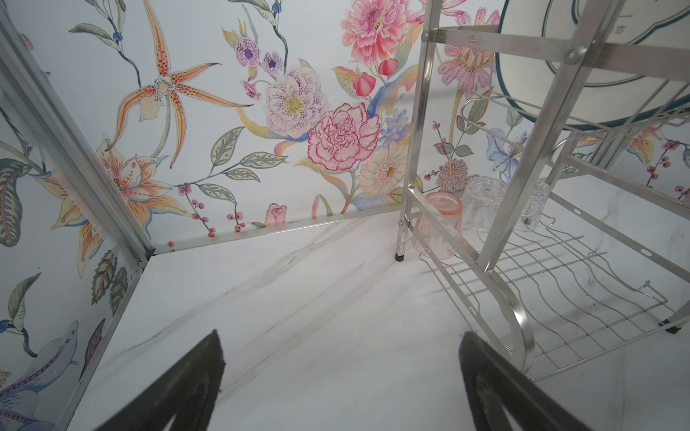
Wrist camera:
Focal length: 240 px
In three-dimensional space, how far apart are the surface at (151, 175) and the surface at (114, 356)? Answer in centimeters.
=> roughly 27 cm
Guess how far the surface at (92, 414) is from the lens. Answer in centimeters.
=> roughly 28 cm
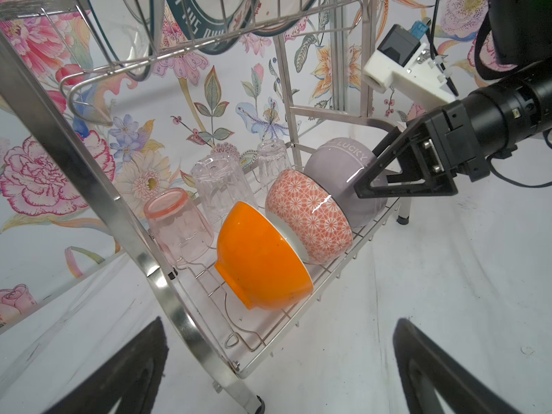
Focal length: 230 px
In three-dimensional space, how far apart are the surface at (210, 345) and the surface at (276, 166)? Answer in centimeters.
=> roughly 30 cm
Guess how far the surface at (81, 334) is from the lens. Answer in centimeters.
=> roughly 34 cm
